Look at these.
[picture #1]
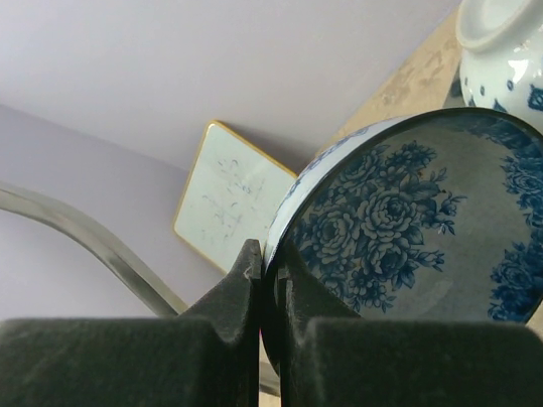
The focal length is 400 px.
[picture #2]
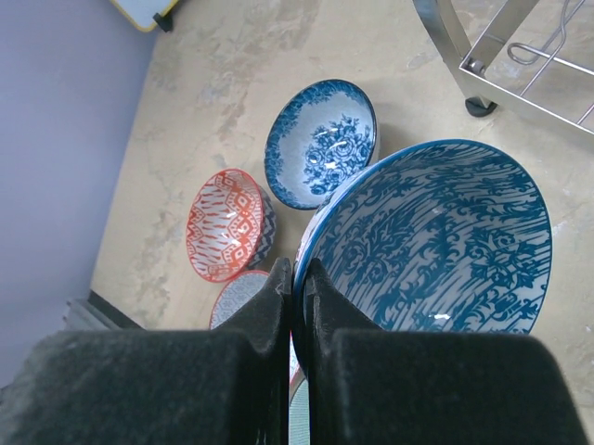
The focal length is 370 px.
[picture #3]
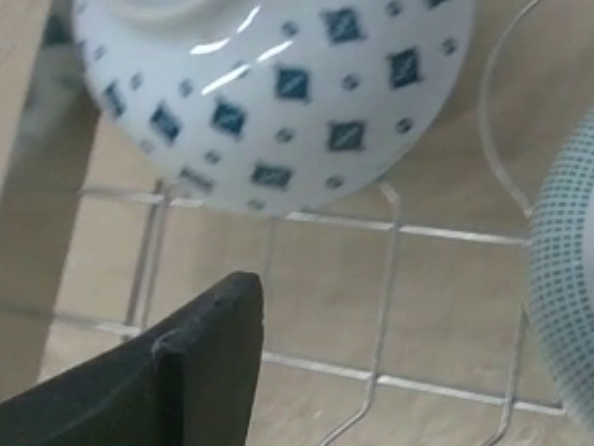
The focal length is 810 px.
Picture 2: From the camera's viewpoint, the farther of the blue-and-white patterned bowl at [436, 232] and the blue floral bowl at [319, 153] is the blue floral bowl.
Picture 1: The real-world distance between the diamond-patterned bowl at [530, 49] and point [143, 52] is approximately 0.566 m.
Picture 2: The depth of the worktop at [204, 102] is 0.536 m.
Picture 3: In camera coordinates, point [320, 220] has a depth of 0.286 m.
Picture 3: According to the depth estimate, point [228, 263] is 0.300 m from the camera.
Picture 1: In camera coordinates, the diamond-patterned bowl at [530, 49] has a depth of 0.142 m.
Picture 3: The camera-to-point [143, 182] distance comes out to 0.325 m.
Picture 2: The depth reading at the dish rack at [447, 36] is 0.210 m.
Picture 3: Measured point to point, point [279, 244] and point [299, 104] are 0.100 m apart.
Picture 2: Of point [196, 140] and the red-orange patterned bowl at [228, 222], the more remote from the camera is point [196, 140].
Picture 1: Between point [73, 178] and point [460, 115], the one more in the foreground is point [460, 115].
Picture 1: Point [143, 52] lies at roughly 0.598 m from the camera.
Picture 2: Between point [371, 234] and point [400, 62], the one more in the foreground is point [371, 234].
